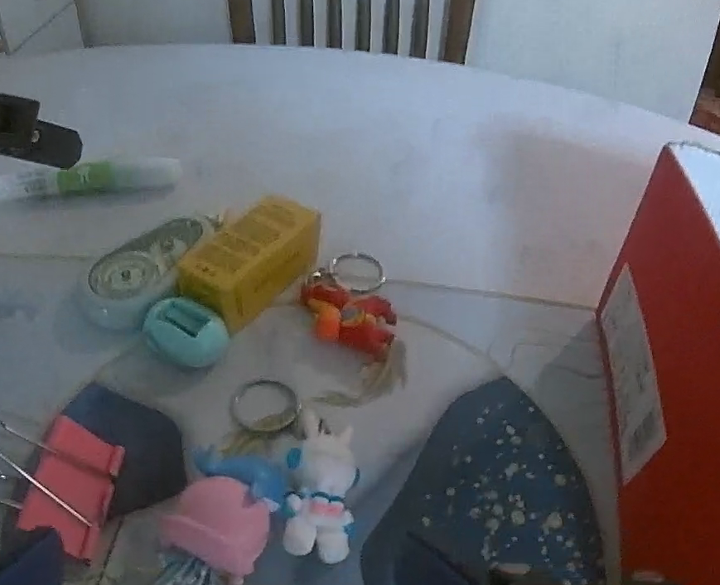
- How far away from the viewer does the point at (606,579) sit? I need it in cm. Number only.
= 22
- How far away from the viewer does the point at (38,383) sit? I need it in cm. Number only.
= 26
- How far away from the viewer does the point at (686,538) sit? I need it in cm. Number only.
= 18
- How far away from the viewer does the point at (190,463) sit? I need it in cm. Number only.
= 24
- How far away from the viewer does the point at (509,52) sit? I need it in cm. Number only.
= 116
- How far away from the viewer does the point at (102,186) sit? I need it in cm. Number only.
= 36
